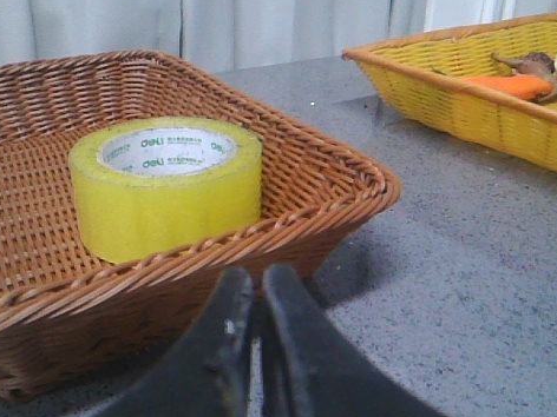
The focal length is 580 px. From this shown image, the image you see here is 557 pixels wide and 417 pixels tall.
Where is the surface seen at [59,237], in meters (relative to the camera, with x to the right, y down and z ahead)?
(-0.130, 0.017, 0.344)

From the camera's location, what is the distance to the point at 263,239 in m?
0.249

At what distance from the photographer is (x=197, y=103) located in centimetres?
45.3

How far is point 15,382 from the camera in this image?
0.779 ft

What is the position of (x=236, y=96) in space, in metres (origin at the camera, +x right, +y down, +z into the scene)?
(-0.030, -0.082, 0.418)

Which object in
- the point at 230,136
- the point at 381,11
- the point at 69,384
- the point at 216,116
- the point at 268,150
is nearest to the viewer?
the point at 69,384

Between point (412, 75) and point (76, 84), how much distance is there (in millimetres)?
290

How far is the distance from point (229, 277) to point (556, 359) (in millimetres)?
236

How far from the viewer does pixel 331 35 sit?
0.814m

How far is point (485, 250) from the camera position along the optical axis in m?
0.371

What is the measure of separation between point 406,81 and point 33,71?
1.047 ft

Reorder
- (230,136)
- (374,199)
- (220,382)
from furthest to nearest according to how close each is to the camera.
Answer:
(230,136) → (374,199) → (220,382)

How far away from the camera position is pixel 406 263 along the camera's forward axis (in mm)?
354

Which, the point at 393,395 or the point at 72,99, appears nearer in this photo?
the point at 393,395

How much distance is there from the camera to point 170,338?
0.926 feet

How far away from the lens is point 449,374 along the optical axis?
10.87 inches

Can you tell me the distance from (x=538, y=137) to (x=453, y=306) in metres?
0.185

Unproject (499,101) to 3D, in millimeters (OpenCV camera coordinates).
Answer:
(165, -80, 439)

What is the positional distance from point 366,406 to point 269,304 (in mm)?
32

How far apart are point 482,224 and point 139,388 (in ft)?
1.201

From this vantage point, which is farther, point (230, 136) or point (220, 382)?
point (230, 136)

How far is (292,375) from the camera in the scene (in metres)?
0.080

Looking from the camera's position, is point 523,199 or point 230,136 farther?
point 523,199
